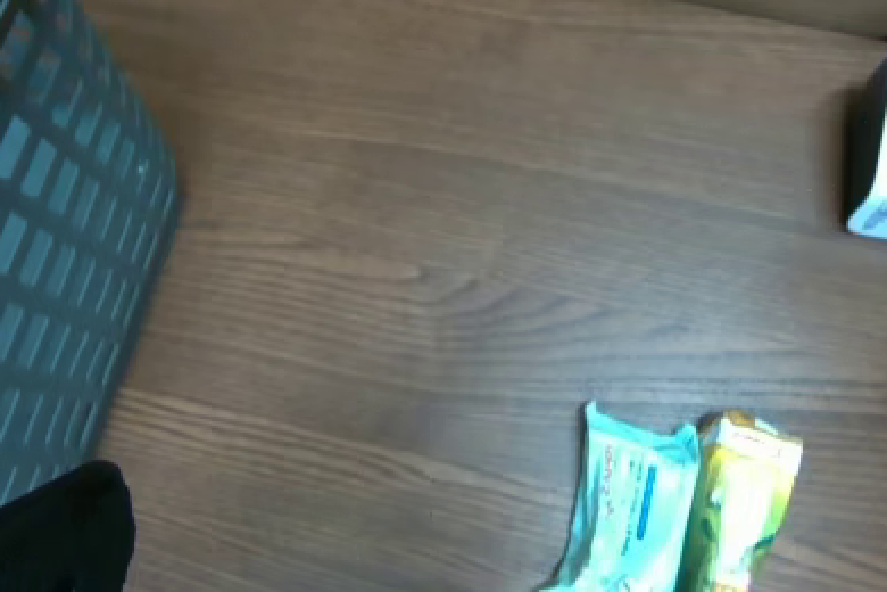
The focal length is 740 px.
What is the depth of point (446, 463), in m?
0.477
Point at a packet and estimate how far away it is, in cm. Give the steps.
Pixel: (610, 586)
Endpoints: (577, 508), (683, 534)
Size in pixels = √((683 − 577)² + (534 − 508)²) = 109 px
Physical size ≈ 6.4 cm
Depth = focal length × physical size / size in pixels = 740 × 6.4 / 109 = 43.4 cm
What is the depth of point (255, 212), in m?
0.527
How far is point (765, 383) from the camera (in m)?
0.493
